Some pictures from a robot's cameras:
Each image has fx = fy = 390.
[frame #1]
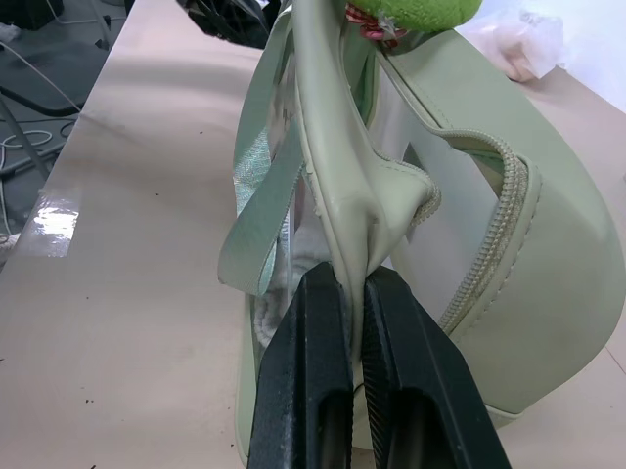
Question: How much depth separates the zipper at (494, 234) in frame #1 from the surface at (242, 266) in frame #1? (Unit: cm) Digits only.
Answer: 6.7

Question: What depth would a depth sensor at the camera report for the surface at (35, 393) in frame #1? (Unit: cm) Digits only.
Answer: 17.5

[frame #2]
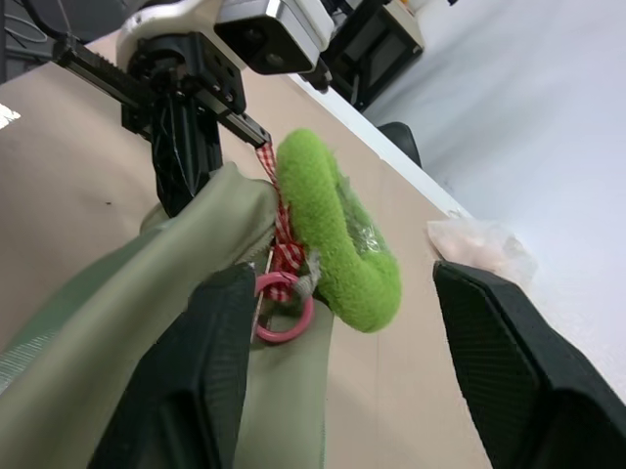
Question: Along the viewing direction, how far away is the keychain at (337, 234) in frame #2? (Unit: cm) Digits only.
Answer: 12.8

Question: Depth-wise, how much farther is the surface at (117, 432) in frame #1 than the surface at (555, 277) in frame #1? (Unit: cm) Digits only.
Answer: 8.4

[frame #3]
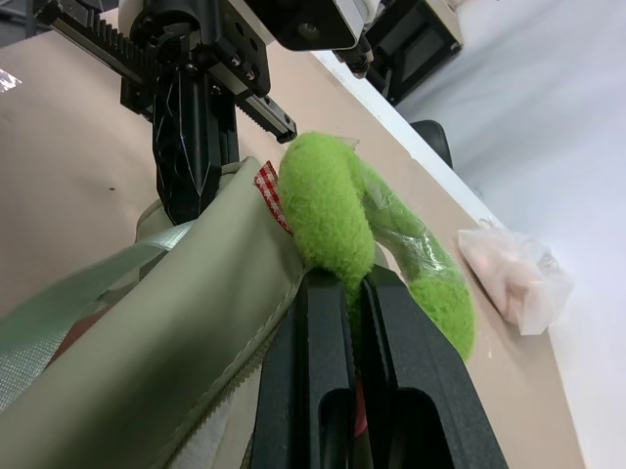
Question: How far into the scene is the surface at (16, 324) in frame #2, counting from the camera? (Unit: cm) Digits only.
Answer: 20.0

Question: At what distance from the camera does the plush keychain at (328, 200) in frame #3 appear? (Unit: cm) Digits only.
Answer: 9.0

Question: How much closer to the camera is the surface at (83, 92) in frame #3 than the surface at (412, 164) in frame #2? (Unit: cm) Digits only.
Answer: 52.6

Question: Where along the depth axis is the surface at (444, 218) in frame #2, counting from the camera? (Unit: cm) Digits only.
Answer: 75.1

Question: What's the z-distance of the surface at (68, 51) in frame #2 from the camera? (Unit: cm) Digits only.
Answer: 15.6

